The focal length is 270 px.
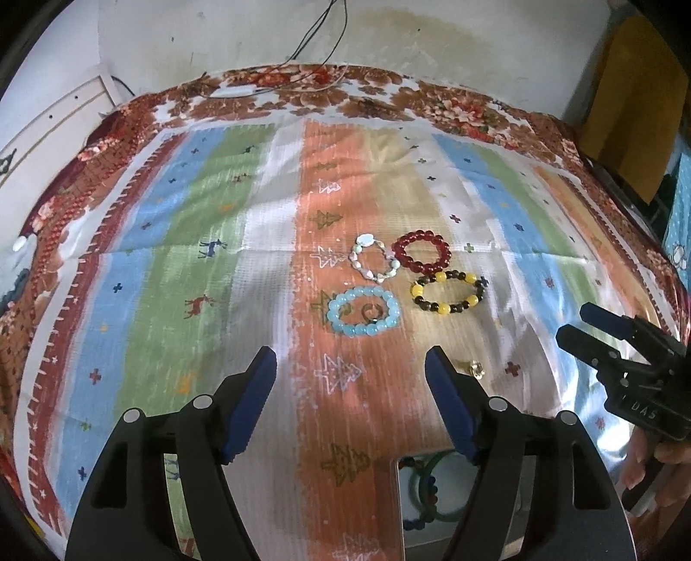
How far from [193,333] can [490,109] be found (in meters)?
1.101

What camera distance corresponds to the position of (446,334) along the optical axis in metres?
0.264

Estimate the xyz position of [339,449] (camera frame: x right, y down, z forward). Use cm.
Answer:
(-0.9, 13.4, 18.8)

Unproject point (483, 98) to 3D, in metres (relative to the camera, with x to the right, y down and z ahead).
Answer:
(0.526, -0.735, 0.756)

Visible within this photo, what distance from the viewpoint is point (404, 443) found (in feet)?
0.646

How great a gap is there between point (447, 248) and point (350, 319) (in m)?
0.165

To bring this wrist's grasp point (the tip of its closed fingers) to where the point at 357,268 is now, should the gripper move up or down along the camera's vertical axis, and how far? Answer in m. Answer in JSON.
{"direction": "up", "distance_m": 0.053}

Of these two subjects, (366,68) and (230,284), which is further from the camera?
(366,68)

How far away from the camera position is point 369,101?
24.94 inches

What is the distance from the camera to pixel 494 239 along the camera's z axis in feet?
1.172

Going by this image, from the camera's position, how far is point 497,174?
511 mm

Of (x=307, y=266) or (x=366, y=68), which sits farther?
(x=366, y=68)

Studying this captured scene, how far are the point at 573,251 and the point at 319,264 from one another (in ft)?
1.645

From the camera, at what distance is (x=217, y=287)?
0.851 ft

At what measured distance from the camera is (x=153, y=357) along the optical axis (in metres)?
0.202

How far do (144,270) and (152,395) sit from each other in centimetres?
15.9

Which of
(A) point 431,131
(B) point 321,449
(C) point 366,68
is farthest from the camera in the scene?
(C) point 366,68

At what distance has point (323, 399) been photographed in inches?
8.31

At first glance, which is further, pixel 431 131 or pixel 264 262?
pixel 431 131

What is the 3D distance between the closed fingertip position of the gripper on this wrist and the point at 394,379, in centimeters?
11.9

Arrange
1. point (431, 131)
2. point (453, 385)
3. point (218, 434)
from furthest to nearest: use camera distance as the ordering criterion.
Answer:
point (431, 131), point (453, 385), point (218, 434)

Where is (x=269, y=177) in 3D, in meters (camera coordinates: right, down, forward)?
(-0.131, -0.174, 0.389)

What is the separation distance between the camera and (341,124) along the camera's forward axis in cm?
53.4

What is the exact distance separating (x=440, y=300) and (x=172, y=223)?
36.8 cm

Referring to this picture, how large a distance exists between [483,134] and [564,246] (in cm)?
46.0

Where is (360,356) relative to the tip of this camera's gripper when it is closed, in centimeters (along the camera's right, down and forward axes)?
(0.9, 3.1, 11.0)

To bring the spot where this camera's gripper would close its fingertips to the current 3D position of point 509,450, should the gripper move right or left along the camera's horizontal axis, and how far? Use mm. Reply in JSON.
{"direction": "right", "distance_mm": 44}
